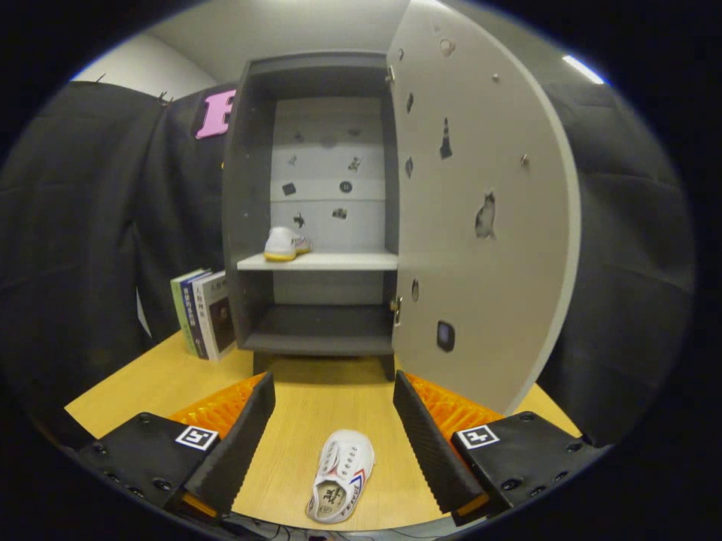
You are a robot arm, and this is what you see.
How much farther off is the shoe cabinet at 310,203 than the yellow sole at 281,258 (centimeters)? Digits only.
=> 24.2
Is the camera more than 20cm away from the smooth wooden table at 153,384?
=> Yep.
At what distance from the camera does the point at 432,270 appear (centimeters)? Digits only.
=> 31.4
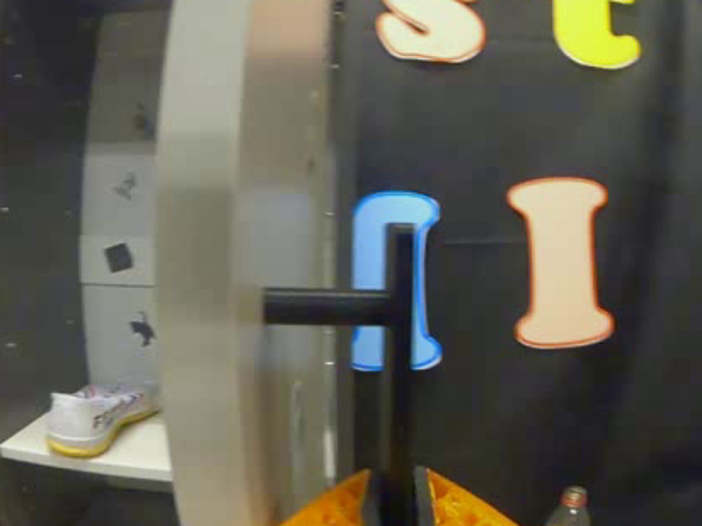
Is the camera more than 140cm away from the shoe cabinet at 50,184?
=> Nope.
At what distance from the camera does the point at 79,184 appear (centimeters)? Digits only.
=> 69.6
